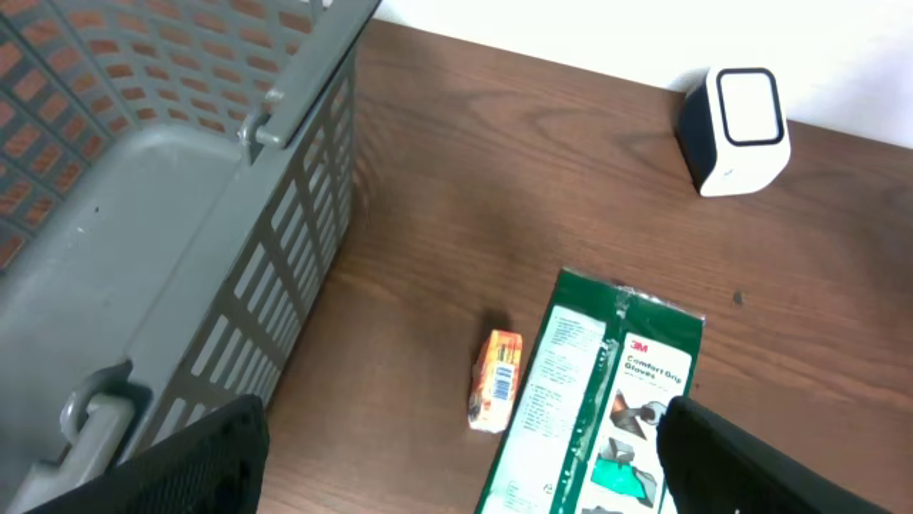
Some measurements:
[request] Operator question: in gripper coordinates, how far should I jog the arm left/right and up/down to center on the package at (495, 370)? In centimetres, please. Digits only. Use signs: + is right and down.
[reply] (3.0, 16.8)
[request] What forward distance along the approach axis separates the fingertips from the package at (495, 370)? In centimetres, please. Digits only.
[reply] 21.7
